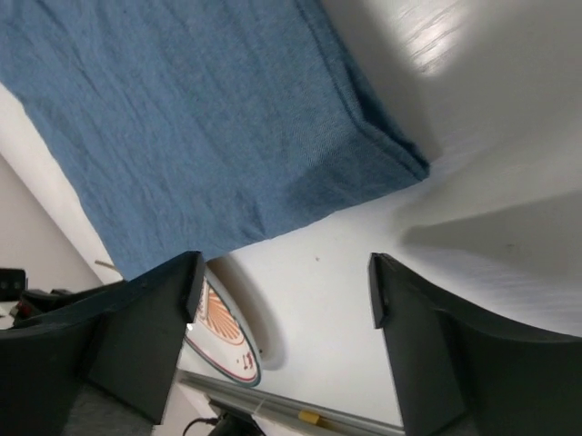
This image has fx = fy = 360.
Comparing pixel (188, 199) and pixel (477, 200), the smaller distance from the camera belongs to pixel (477, 200).
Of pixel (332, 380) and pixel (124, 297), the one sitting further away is pixel (332, 380).
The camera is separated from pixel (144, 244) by 296 millimetres.
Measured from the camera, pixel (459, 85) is 105 millimetres away.
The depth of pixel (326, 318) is 228 millimetres.
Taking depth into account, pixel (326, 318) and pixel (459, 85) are 164 millimetres apart.
